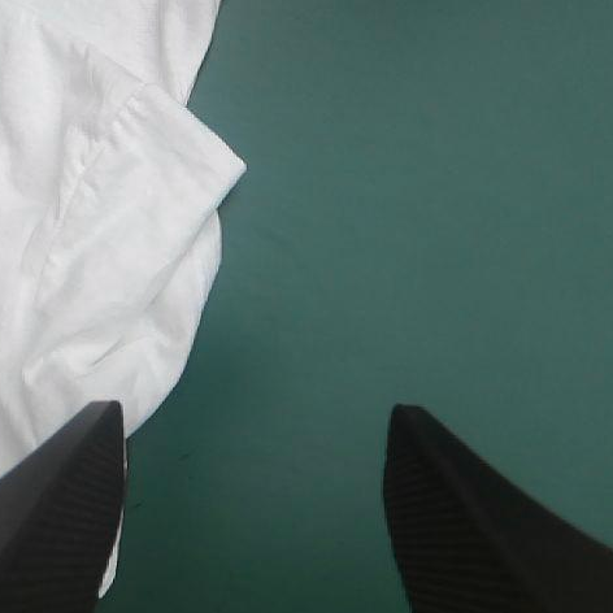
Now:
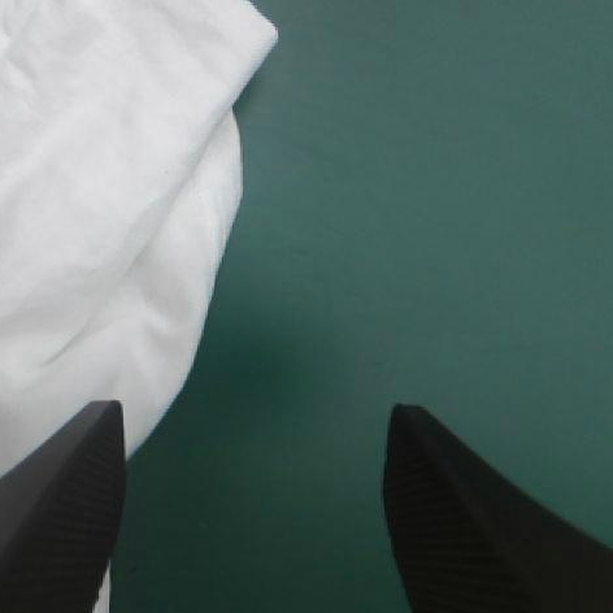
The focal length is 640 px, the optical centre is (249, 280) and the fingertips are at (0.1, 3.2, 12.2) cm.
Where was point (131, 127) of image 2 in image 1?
[154, 220]
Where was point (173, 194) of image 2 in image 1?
[177, 261]
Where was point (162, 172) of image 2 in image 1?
[171, 248]
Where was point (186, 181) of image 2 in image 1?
[185, 253]
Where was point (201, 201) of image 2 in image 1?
[195, 266]
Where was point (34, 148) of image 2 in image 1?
[94, 231]
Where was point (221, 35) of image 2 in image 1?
[210, 168]
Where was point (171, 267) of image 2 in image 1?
[174, 306]
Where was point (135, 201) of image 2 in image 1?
[154, 265]
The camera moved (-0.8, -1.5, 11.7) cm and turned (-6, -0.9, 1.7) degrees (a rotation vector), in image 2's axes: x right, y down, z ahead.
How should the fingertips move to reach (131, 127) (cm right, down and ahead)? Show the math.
Match in image 1: (154, 220)
Lens distortion: small
Without the rotation = (154, 220) rotated by (6, 0.9, -1.7) degrees = (160, 154)
Parallax in x = 160 - 131 = 29 px
Pixels from centre = 160 - 249 = -89 px
Depth = (focal length · move right - pixels from centre · move ahead) / parallax = (640 · (-0.8) - (-89) · 11.7) / 29 = (-512 - (-1041.3)) / 29 = 529.3 / 29 = 18.3 cm
Right of the camera = (x - centre x) · depth / focal length = (131 - 249) · 18.3 / 640 = -3.4 cm
Down from the camera = (y - centre y) · depth / focal length = (127 - 280) · 18.3 / 640 = -4.4 cm
Offset = (right, down, depth) - fingertips = (-3.4, -4.4, 18.3) - (0.1, 3.2, 12.2) = (-3.5, -7.6, 6.1) cm
If I closed now, would that point be between the fingertips? no
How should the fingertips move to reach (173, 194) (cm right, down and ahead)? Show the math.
Match in image 1: (177, 261)
Lens distortion: small
Without the rotation = (177, 261) rotated by (6, 0.9, -1.7) degrees = (185, 196)
Parallax in x = 185 - 173 = 12 px
Pixels from centre = 185 - 249 = -64 px
Depth = (focal length · move right - pixels from centre · move ahead) / parallax = (640 · (-0.8) - (-64) · 11.7) / 12 = (-512 - (-748.8)) / 12 = 236.8 / 12 = 19.7 cm
Right of the camera = (x - centre x) · depth / focal length = (173 - 249) · 19.7 / 640 = -2.3 cm
Down from the camera = (y - centre y) · depth / focal length = (194 - 280) · 19.7 / 640 = -2.6 cm
Offset = (right, down, depth) - fingertips = (-2.3, -2.6, 19.7) - (0.1, 3.2, 12.2) = (-2.4, -5.8, 7.5) cm
If I closed now, would that point be between the fingertips? no
